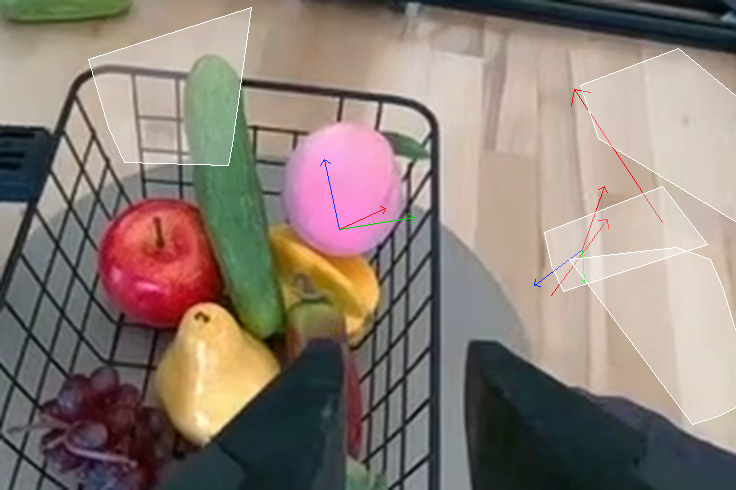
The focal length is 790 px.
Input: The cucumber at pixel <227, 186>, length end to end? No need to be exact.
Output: 17 cm
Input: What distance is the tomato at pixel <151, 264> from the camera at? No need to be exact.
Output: 48 cm
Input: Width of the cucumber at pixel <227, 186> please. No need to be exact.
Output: 4 cm
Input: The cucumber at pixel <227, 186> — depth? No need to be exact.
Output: 46 cm
